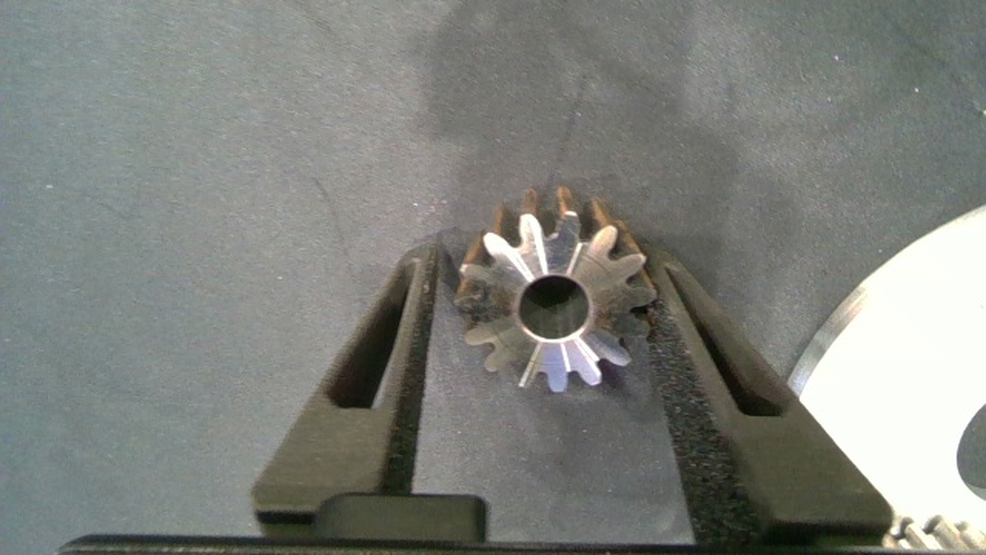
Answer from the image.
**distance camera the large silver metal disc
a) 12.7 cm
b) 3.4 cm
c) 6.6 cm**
a

